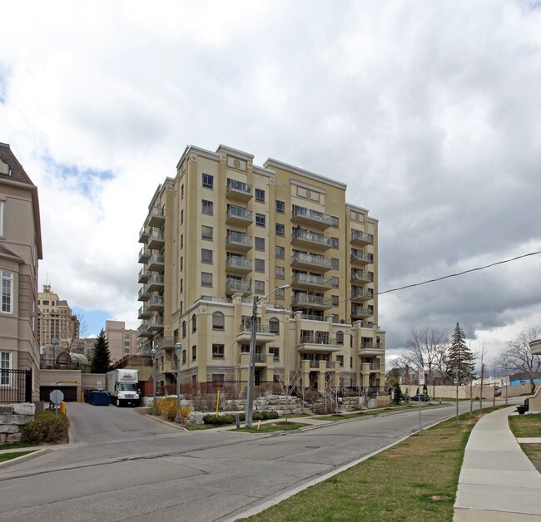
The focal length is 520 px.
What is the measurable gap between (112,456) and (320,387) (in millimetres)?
38894

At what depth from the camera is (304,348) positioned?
54.5 meters

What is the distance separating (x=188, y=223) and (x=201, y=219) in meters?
1.47

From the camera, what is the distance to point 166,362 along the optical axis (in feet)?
187

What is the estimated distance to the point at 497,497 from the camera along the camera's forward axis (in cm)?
842

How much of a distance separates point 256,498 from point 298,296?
164 ft

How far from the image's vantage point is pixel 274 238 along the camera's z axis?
58969 mm

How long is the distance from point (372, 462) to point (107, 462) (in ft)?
25.9

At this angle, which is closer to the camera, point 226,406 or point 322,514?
point 322,514

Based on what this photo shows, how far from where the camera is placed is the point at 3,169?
87.1 ft

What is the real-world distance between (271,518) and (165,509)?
90.6 inches

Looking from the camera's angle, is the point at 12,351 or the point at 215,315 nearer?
the point at 12,351

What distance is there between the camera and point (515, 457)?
43.0 feet

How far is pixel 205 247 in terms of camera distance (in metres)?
53.3

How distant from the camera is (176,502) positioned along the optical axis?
30.8ft

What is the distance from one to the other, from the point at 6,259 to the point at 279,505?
19.8 meters

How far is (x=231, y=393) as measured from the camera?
40719mm

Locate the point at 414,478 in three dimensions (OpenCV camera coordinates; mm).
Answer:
(2893, 4361, 10500)

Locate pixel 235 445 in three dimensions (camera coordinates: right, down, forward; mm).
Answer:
(-1394, 7267, 20656)

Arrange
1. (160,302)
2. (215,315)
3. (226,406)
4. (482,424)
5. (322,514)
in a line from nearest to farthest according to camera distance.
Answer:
(322,514) → (482,424) → (226,406) → (215,315) → (160,302)

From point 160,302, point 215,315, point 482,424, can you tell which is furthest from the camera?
point 160,302

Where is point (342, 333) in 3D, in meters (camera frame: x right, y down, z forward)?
(8.38, 8.47, 60.97)
